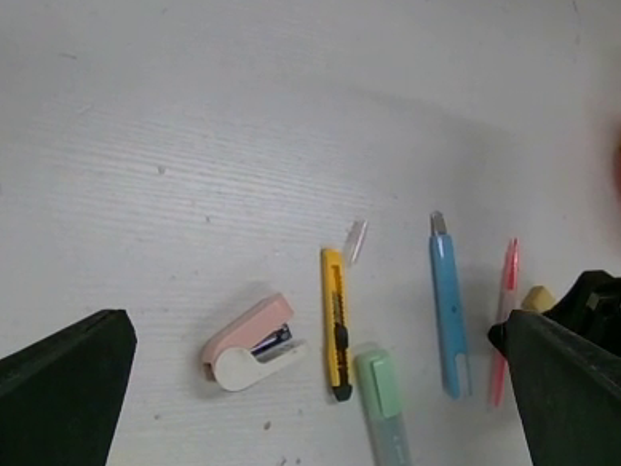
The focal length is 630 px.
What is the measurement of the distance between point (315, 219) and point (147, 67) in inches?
5.64

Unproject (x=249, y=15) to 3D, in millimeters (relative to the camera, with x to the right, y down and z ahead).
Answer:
(-40, -146, 426)

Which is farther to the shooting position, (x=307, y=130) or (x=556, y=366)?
(x=307, y=130)

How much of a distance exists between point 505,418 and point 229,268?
25.6 cm

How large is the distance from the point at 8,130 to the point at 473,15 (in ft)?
1.211

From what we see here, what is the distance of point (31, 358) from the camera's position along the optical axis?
0.111m

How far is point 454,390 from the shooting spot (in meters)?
0.454

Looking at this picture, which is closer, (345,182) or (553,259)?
(345,182)

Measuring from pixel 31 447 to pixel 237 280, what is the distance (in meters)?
0.294

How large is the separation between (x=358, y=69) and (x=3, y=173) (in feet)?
0.813

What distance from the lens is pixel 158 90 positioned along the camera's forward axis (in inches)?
15.38

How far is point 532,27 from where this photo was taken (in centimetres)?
55.4

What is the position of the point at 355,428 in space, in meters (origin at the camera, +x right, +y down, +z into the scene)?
(0.031, 0.134, 0.422)

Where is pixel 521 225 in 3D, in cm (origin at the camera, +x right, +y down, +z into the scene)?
(17.7, -0.6, 51.7)

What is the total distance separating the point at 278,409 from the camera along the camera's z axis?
15.72 inches

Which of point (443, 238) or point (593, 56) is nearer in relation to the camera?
point (443, 238)

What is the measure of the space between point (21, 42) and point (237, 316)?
200 millimetres

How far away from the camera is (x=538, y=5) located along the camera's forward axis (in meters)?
0.561

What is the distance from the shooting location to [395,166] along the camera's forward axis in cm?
46.5

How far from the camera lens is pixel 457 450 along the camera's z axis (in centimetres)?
45.9

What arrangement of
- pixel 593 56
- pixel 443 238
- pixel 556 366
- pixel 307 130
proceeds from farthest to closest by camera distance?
pixel 593 56, pixel 443 238, pixel 307 130, pixel 556 366

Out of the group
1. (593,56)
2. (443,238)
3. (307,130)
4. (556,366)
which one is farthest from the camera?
(593,56)

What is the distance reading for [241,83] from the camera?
1.368ft
